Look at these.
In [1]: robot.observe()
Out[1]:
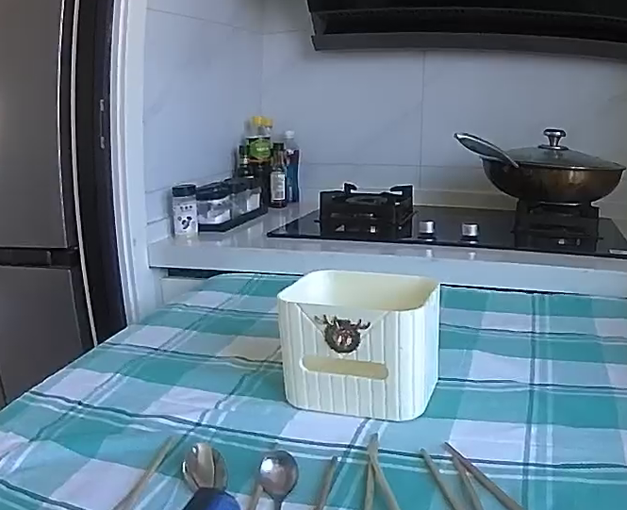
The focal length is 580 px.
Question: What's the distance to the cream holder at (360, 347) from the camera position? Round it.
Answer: Around 23 in.

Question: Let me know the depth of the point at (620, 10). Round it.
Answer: Somewhere near 46 in.

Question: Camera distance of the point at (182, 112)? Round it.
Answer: Estimated at 52 in.

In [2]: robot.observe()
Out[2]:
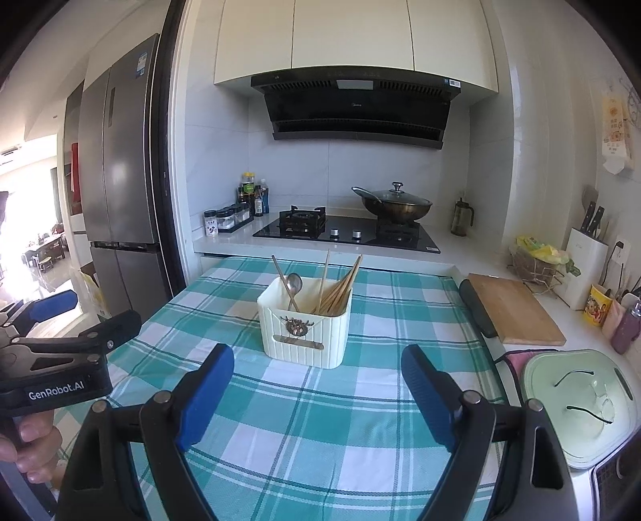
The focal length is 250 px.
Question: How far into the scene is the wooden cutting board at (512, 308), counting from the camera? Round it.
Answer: Depth: 19 in.

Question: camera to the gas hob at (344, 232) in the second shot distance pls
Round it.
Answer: 41 in from the camera.

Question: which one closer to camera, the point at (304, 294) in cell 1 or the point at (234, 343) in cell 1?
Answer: It looks like the point at (304, 294) in cell 1 is nearer.

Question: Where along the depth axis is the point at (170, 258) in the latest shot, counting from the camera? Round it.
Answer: The point at (170, 258) in the latest shot sits about 37 in away.

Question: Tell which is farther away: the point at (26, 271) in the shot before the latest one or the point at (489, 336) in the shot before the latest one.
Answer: It's the point at (26, 271) in the shot before the latest one.

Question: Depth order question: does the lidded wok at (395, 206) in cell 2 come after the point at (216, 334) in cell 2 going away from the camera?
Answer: Yes

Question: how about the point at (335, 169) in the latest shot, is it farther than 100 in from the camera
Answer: No

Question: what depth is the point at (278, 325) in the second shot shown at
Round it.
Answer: 17 in, roughly.

